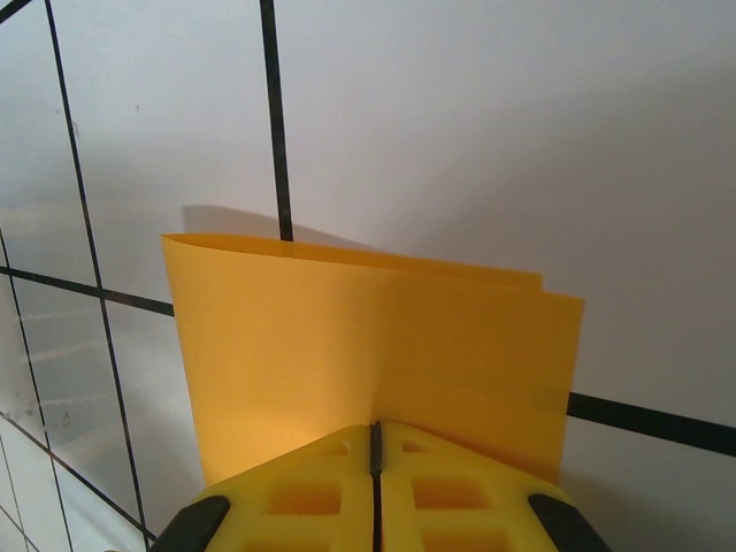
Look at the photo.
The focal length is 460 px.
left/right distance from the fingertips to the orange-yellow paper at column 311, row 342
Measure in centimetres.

left: 1.4

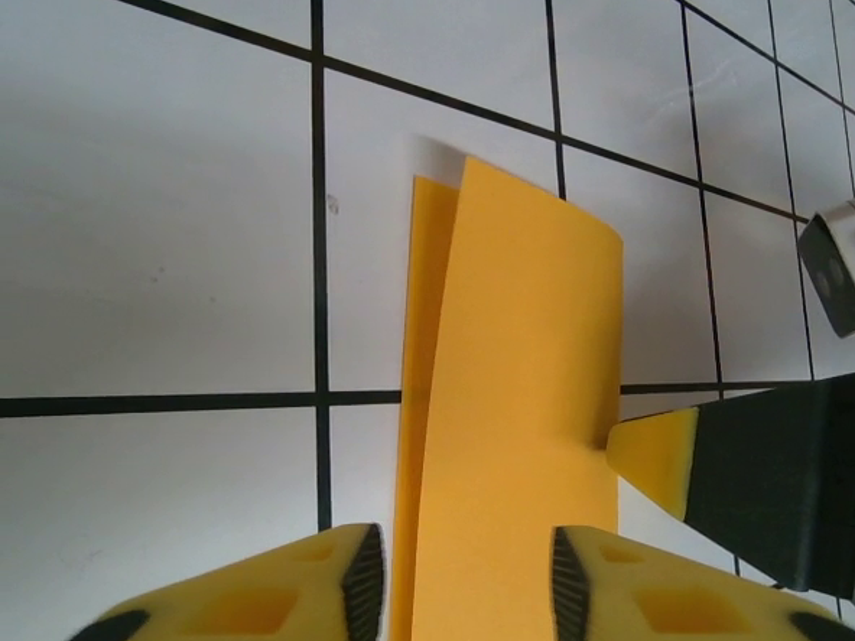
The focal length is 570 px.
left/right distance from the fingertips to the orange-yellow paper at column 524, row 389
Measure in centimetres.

right: 2.1

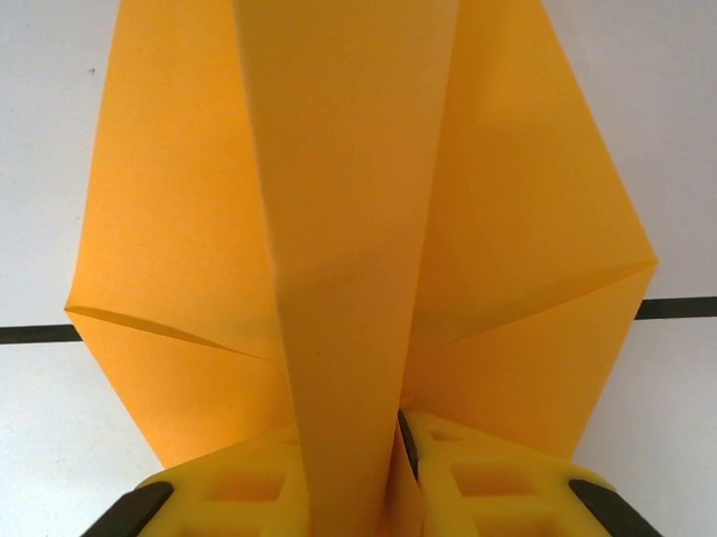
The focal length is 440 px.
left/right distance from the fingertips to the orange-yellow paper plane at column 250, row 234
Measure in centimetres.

left: 2.4

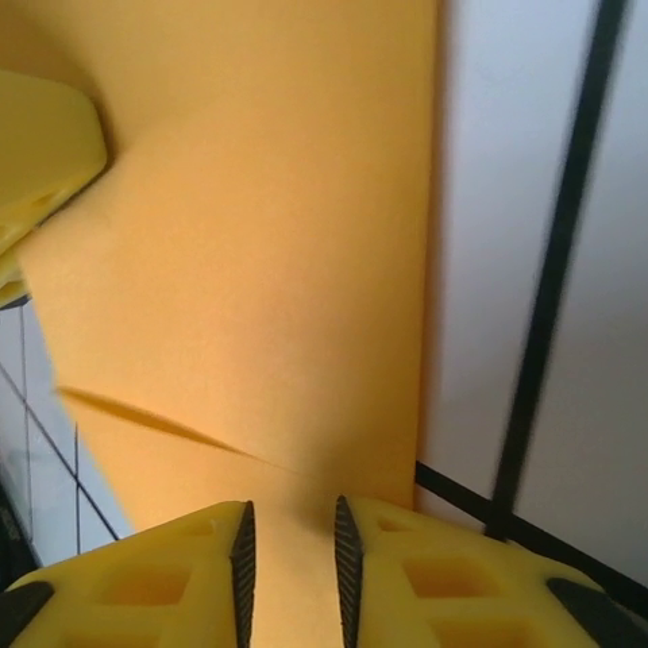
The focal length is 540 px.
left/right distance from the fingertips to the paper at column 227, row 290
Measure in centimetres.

left: 1.4

